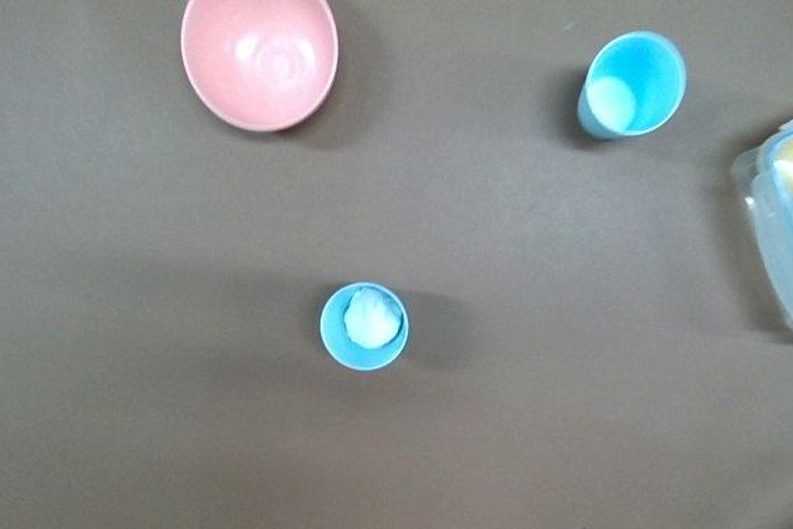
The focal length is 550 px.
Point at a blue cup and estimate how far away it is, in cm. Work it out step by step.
Pixel: (636, 83)
Edges: (632, 33), (632, 135)
Size in pixels = 135 − 33 = 102 px
Physical size ≈ 8.7 cm
Distance = focal length × physical size ÷ size in pixels = 550 × 8.7 ÷ 102 = 46.9 cm
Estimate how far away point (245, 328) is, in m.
0.56
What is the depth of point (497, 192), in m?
0.53
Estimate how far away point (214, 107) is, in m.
0.47
